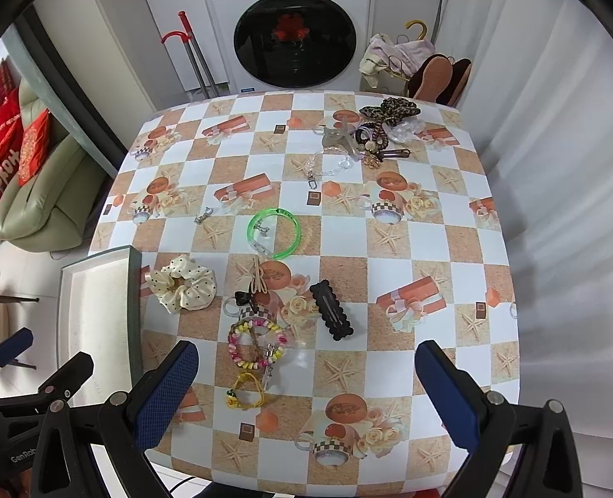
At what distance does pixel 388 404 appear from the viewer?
27.5 centimetres

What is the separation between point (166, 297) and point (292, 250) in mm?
192

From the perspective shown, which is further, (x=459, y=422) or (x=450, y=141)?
(x=450, y=141)

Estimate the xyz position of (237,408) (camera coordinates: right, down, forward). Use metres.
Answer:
(-0.091, 0.206, 0.281)

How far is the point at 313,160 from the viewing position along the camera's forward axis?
426 mm

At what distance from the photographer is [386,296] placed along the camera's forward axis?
33.3cm

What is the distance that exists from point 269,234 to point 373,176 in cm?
19.7

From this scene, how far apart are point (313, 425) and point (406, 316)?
0.623 ft

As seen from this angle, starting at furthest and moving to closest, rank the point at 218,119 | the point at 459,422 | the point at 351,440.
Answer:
the point at 218,119 > the point at 351,440 > the point at 459,422

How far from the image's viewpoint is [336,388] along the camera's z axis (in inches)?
11.37

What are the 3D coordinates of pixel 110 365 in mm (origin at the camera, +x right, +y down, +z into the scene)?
(-322, 181, 296)

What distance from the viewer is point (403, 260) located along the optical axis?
35.1cm

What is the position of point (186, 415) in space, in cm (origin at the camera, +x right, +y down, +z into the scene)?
(-16.9, 22.9, 27.5)

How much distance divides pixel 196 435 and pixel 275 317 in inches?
8.32

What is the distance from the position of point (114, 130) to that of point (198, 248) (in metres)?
0.988

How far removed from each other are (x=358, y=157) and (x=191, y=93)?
1.114 meters

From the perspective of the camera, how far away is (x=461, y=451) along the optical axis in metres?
0.230

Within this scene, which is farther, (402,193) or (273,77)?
(273,77)

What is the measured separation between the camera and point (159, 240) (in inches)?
15.12

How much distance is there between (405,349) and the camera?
30.3cm

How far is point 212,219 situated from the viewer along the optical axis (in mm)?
392

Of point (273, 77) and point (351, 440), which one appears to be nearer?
point (351, 440)

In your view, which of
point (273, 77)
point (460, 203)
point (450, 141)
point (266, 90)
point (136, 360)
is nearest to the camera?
point (136, 360)
